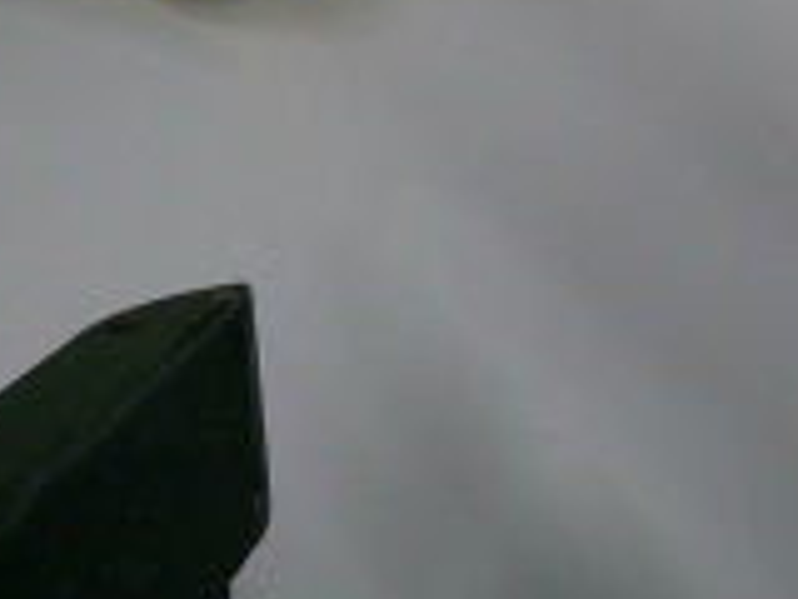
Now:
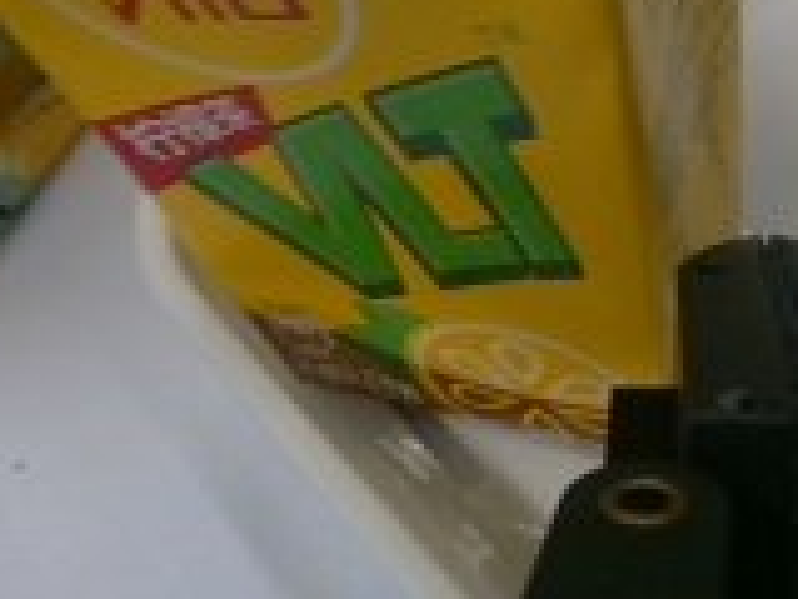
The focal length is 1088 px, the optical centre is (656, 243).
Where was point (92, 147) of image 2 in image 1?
out of view
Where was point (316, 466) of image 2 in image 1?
out of view
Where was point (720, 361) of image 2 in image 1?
out of view
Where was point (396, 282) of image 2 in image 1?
out of view
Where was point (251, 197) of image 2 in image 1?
out of view
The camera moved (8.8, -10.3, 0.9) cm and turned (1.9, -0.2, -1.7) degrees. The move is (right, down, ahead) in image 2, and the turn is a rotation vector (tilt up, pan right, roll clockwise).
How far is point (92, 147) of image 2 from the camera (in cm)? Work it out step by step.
Same point in image 1: out of view, so can't triangulate
Estimated depth ≈ 20.1 cm
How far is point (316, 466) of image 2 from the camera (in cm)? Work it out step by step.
Same point in image 1: out of view, so can't triangulate
Estimated depth ≈ 12.9 cm
